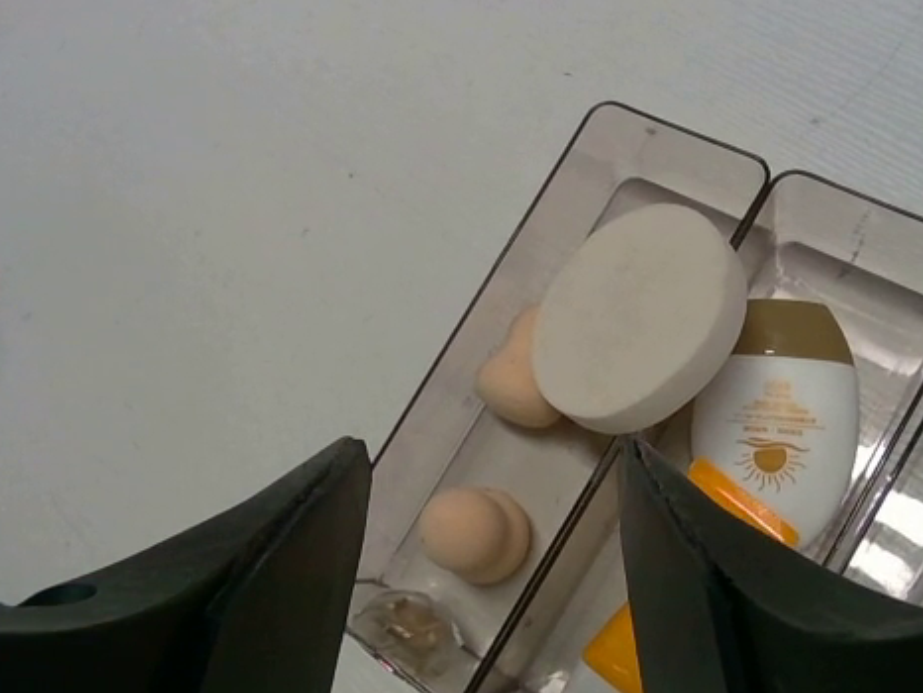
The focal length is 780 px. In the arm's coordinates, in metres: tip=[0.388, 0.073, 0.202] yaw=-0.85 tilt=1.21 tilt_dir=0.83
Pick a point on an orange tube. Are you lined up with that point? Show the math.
Orange tube: pixel (616, 654)
Going straight down, the gripper lands at: (635, 545)
Error right in the picture: about -0.004 m
Error up in the picture: about -0.041 m
Picture right, in the arm's axes = (cos(yaw), sin(yaw)) = (cos(-0.85), sin(-0.85)) = (0.660, -0.751)
Picture up, in the arm's axes = (-sin(yaw), cos(yaw)) = (0.751, 0.660)
Move = error right * picture right + error up * picture up = -0.004 * (0.660, -0.751) + (-0.041) * (0.751, 0.660) = (-0.033, -0.024) m
Target = tip + move = (0.388, 0.073) + (-0.033, -0.024) = (0.355, 0.049) m
Distance to move = sqrt((-0.033)^2 + (-0.024)^2) = 0.041 m
Lined up (within 0.02 m)? 0.041 >= 0.02, so no
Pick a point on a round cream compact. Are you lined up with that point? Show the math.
Round cream compact: pixel (640, 317)
Going straight down, the gripper lands at: (635, 545)
Error right in the picture: about 0.015 m
Error up in the picture: about 0.070 m
Picture right, in the arm's axes = (cos(yaw), sin(yaw)) = (cos(-0.85), sin(-0.85)) = (0.660, -0.751)
Picture up, in the arm's axes = (-sin(yaw), cos(yaw)) = (0.751, 0.660)
Move = error right * picture right + error up * picture up = 0.015 * (0.660, -0.751) + 0.070 * (0.751, 0.660) = (0.062, 0.035) m
Target = tip + move = (0.388, 0.073) + (0.062, 0.035) = (0.450, 0.108) m
Distance to move = sqrt(0.062^2 + 0.035^2) = 0.071 m
Lined up (within 0.02 m)? 0.071 >= 0.02, so no
